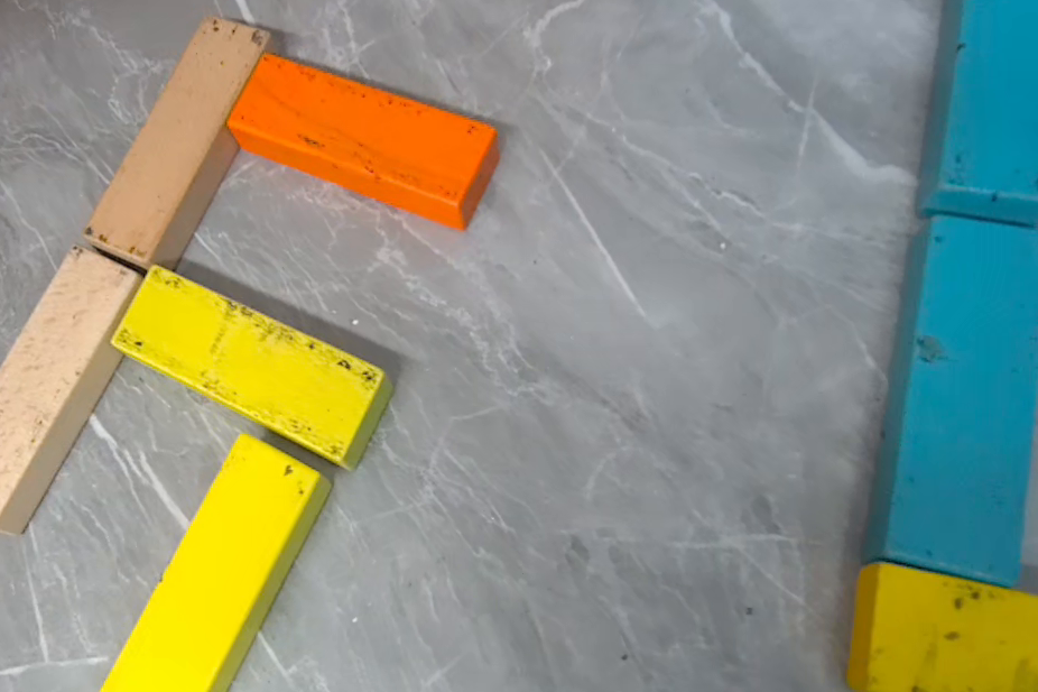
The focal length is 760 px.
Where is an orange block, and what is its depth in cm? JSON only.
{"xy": [396, 149], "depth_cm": 24.4}
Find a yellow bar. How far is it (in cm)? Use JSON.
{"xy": [164, 686], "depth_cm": 21.5}
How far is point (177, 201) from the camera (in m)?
0.256
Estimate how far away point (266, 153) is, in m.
0.265
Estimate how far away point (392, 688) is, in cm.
21.6
